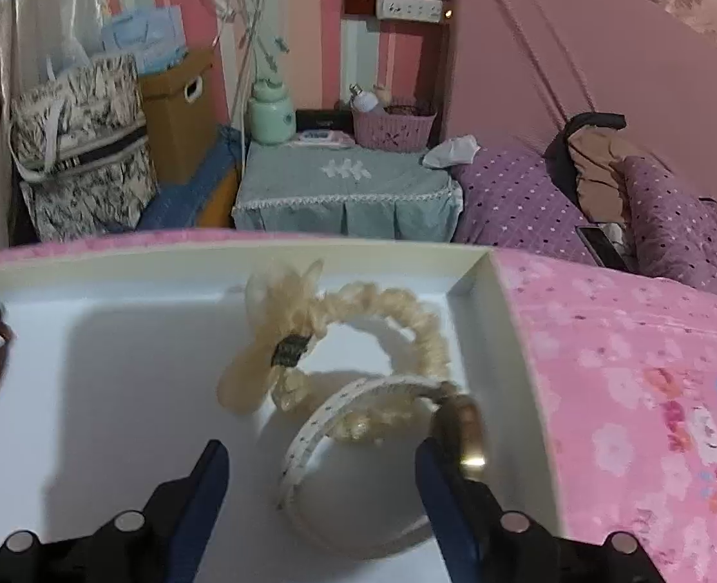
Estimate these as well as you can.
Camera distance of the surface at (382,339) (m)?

0.186 meters.

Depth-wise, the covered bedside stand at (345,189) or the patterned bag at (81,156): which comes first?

The patterned bag.

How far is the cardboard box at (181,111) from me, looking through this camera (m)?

0.707 meters.

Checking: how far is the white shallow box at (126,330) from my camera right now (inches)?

7.0 inches.

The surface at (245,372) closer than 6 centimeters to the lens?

No.

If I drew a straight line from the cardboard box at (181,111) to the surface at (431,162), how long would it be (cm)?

55.3 centimeters.

